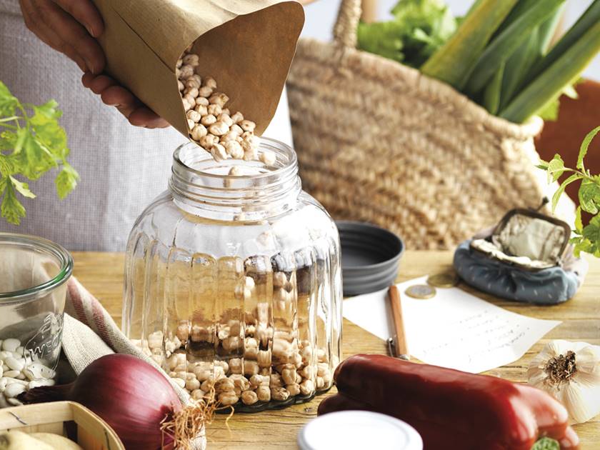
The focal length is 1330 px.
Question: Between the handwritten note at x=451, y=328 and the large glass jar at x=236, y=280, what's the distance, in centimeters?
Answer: 21.2 centimeters

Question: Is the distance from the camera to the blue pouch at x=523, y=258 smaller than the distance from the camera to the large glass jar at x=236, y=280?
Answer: No

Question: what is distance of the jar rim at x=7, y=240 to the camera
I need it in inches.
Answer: 37.3 inches

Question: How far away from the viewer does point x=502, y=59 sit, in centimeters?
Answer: 145.0 centimeters

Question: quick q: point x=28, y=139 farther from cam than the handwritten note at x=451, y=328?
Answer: No

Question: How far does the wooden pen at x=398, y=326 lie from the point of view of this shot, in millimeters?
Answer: 1029 millimeters

